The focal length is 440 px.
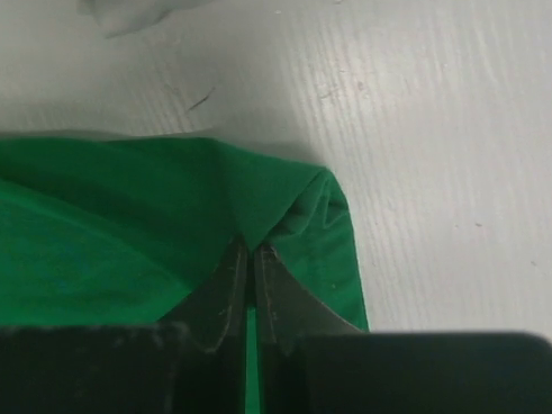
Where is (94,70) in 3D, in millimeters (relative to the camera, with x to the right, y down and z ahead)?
(-72, -54, 168)

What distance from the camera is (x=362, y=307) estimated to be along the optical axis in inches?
8.05

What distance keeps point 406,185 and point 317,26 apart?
7.5 centimetres

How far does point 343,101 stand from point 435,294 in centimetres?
10.0

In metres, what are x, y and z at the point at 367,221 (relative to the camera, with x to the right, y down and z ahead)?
(0.040, 0.006, 0.195)

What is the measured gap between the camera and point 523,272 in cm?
20.7

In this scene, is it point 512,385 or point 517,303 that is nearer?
point 512,385

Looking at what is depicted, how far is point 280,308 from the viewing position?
0.282ft

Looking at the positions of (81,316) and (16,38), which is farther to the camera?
(81,316)

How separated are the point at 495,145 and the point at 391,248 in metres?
0.06

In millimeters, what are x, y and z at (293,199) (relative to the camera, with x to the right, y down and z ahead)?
(7, -3, 167)

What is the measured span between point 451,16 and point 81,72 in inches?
5.75

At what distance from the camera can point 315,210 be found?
18.5cm

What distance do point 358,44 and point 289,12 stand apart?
0.03 meters

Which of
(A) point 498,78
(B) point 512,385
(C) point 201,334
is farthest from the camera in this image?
(A) point 498,78

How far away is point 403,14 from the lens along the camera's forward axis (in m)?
0.17

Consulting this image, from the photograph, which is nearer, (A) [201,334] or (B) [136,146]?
(A) [201,334]

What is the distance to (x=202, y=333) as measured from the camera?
0.239ft

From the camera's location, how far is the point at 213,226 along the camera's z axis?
0.608ft

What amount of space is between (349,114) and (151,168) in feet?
0.27

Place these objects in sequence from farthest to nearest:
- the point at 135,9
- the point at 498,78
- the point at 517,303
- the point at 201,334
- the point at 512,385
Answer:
1. the point at 517,303
2. the point at 498,78
3. the point at 135,9
4. the point at 201,334
5. the point at 512,385

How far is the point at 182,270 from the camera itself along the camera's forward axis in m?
0.19

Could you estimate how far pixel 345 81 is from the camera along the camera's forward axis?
0.17 m
